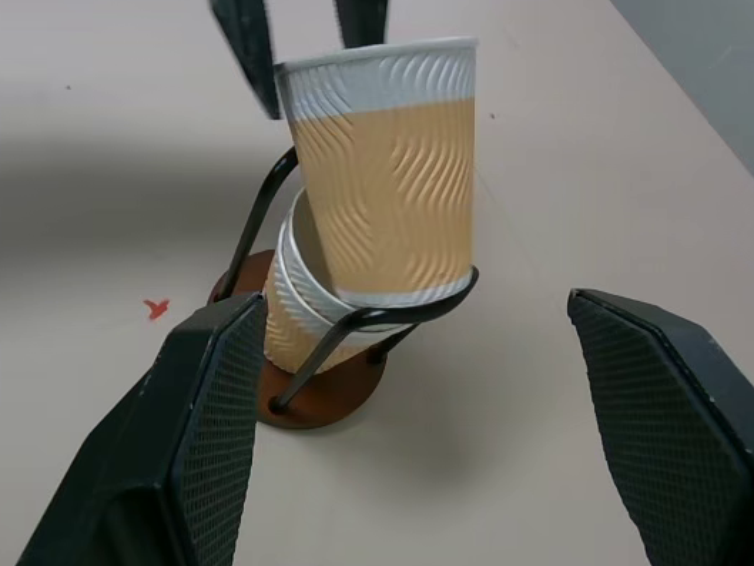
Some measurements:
the top cup located at (381, 114) breadth = 0.059 m.
the top cup located at (381, 114) major axis length = 0.090 m.
distance from camera to the top cup located at (381, 114) = 0.176 m.
